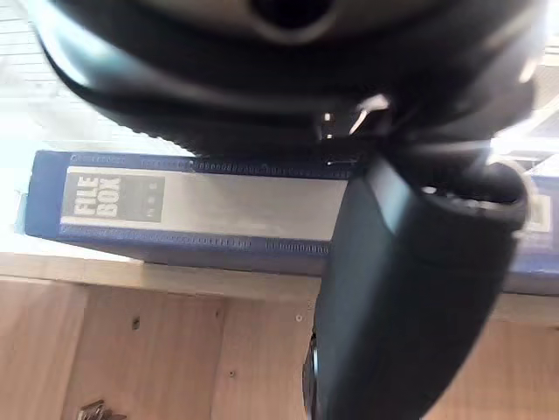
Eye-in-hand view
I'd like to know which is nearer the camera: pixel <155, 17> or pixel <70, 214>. Between pixel <155, 17> and pixel <70, 214>, the one more in the foreground is pixel <155, 17>.
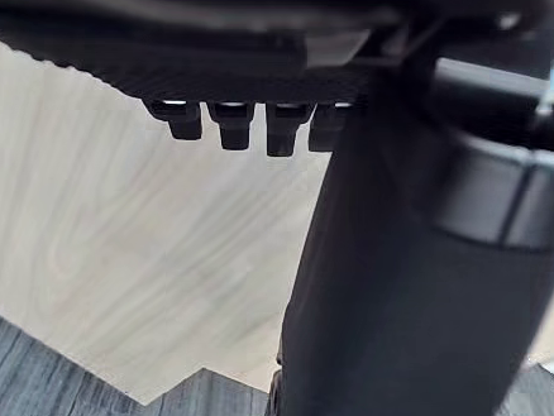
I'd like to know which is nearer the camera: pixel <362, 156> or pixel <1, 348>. Between pixel <362, 156> and pixel <1, 348>, the one more in the foreground is pixel <362, 156>.
